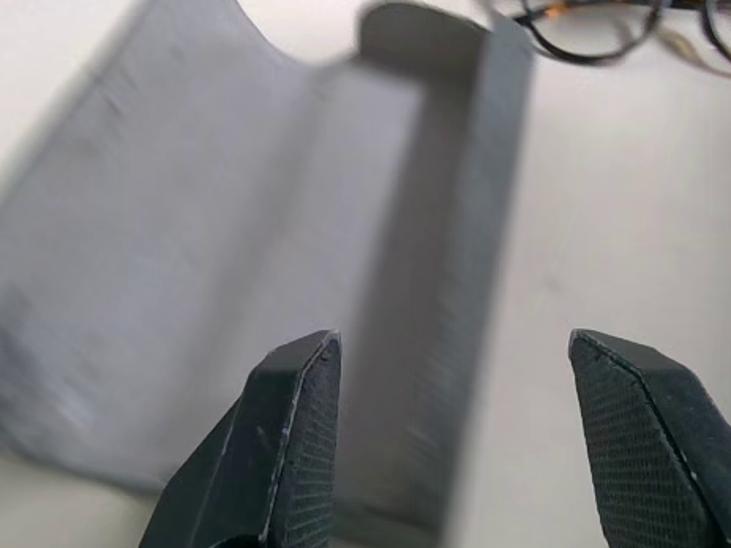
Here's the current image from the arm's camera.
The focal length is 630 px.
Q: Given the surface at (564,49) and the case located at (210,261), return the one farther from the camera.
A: The surface at (564,49)
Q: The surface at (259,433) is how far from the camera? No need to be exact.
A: Approx. 7 cm
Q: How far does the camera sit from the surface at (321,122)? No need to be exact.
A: Approx. 21 cm
